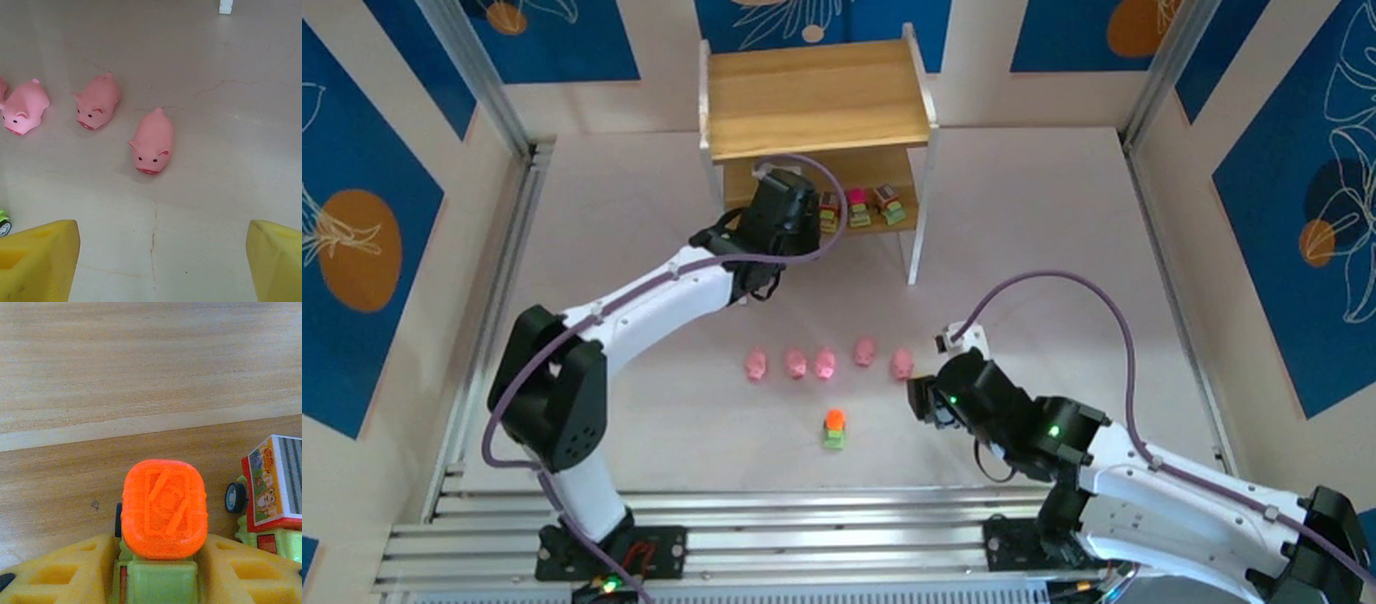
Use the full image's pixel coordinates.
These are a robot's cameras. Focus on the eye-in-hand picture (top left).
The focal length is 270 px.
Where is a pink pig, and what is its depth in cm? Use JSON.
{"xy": [153, 140], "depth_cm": 19.9}
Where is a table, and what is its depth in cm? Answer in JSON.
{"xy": [284, 76], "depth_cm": 23.5}
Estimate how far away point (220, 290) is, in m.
0.181
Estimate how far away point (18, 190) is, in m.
0.223
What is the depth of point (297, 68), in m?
0.237
